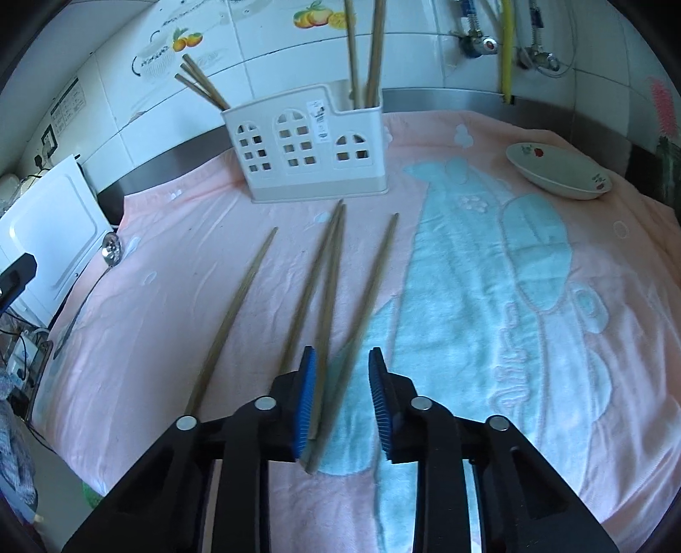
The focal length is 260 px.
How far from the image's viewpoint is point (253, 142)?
0.903 feet

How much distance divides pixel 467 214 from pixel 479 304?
4.91 inches

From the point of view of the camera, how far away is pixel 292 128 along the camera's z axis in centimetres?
25.2

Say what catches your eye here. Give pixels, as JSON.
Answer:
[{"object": "small white dish", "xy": [558, 175]}]

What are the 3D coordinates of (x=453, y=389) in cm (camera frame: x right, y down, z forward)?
(6.6, 5.8, 13.4)

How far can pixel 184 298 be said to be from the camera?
0.758 feet

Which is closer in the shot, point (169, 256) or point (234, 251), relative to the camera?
point (234, 251)

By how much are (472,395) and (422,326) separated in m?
0.06

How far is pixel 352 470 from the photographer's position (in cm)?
11.3

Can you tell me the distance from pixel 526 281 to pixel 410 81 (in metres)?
0.38

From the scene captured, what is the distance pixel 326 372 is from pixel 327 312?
0.05 m

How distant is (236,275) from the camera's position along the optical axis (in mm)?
239

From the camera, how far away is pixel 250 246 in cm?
26.9

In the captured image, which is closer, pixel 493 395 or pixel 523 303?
pixel 493 395

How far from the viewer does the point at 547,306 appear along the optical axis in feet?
0.50

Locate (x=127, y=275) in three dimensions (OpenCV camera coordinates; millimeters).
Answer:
(-311, -20, 292)

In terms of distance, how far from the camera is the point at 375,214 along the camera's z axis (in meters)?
0.27

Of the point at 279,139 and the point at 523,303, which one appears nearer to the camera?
the point at 523,303
